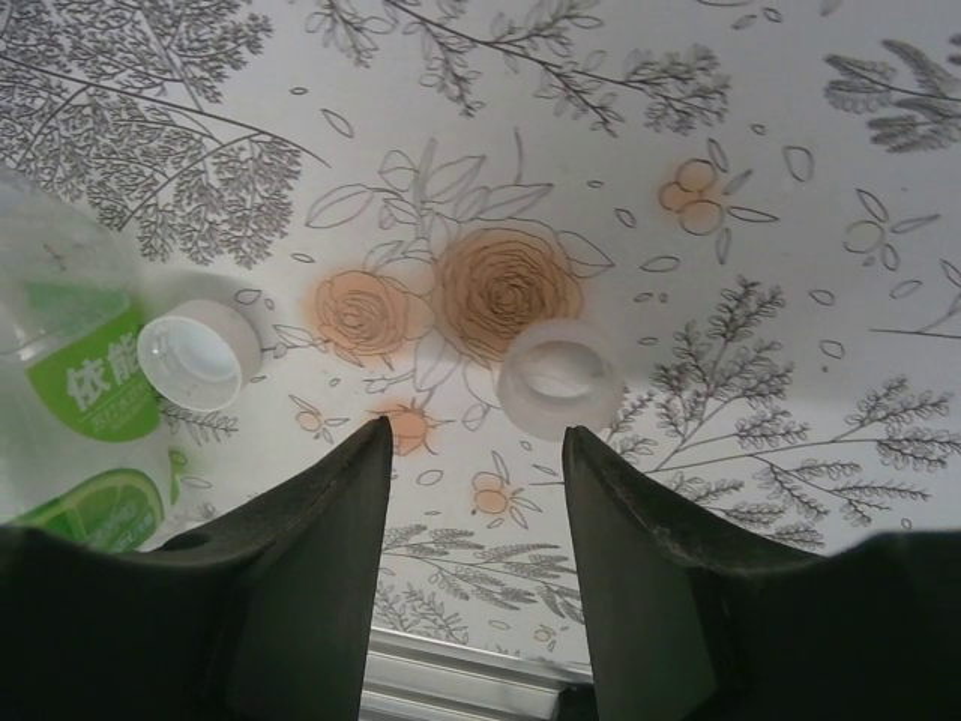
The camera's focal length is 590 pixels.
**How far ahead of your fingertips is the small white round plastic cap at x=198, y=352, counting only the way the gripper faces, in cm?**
That'd be 3.2 centimetres.

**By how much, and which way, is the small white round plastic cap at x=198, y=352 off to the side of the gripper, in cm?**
It's 8.3 centimetres to the left.

